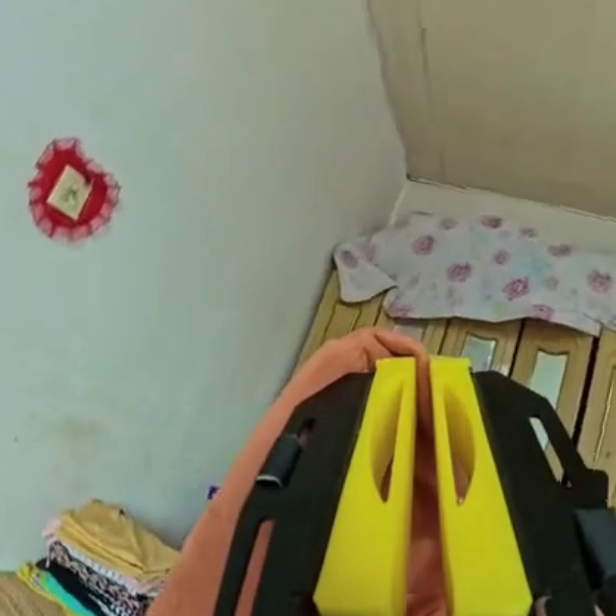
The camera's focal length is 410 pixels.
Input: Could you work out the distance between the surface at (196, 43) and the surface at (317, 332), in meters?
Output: Around 1.686m.
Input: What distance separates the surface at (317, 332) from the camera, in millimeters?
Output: The depth is 2557mm.
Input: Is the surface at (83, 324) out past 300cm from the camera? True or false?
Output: false
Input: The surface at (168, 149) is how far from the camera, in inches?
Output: That's 60.7in.
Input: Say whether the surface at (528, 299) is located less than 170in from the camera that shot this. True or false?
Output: true
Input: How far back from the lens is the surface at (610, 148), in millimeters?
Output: Around 2086mm.
